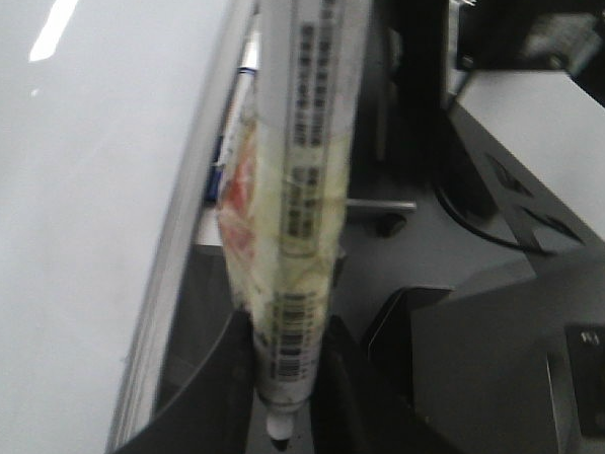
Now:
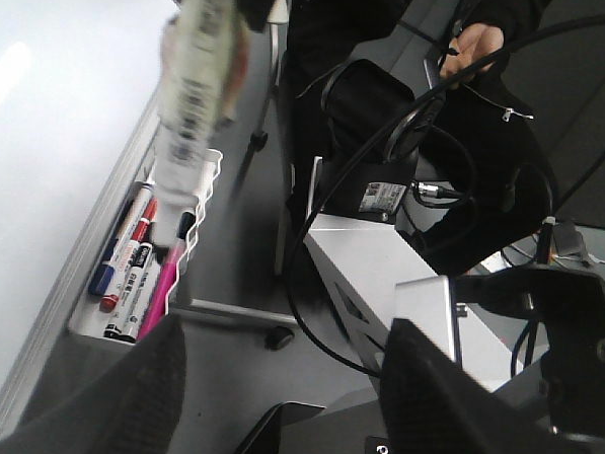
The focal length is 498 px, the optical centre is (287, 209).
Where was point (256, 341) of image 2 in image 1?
[367, 230]
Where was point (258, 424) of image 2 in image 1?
[382, 311]
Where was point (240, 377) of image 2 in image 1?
[356, 267]
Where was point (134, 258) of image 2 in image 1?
hidden
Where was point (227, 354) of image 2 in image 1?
[339, 246]
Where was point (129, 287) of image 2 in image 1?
hidden
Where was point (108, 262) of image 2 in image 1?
[217, 164]
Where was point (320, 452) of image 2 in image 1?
[464, 338]
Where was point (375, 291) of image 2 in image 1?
[545, 158]
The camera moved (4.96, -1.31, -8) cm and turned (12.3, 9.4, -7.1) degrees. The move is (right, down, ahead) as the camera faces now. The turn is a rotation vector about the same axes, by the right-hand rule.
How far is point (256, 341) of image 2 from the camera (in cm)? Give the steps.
Same point in image 1: (367, 230)
Lens distortion: small
With the camera's turn undone = (367, 230) rotated by (-12.3, -9.4, 7.1) degrees = (276, 344)
Shift in x = 276 − 256 = 20 px
Pixels from centre = 276 − 287 = -11 px
Depth = (focal length × move right − pixels from centre × move ahead) / shift = (498 × 4.96 − (-11) × (-8)) / 20 = (2470.08 − 88) / 20 = 2382.08 / 20 = 119.1 cm
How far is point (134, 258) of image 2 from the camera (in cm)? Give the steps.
Same point in image 1: hidden, so can't triangulate
Estimated depth ≈ 53.2 cm
